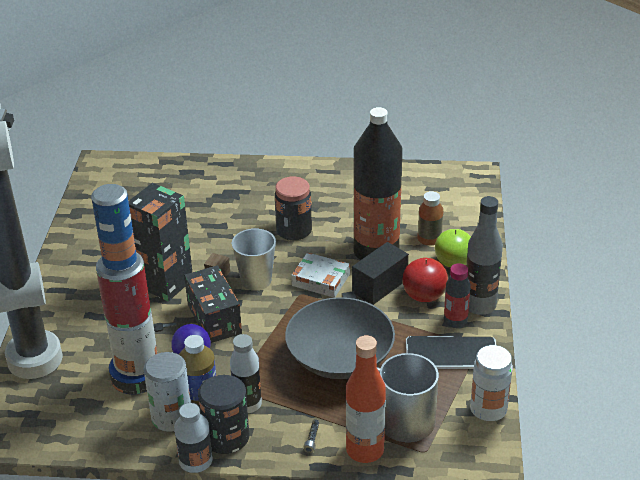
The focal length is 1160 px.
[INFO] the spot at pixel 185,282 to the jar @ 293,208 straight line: 0.9 ft
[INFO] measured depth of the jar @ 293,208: 7.2 ft
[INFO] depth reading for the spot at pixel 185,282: 6.8 ft
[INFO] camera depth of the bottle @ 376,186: 6.8 ft
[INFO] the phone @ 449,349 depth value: 6.5 ft
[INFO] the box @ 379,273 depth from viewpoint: 6.8 ft
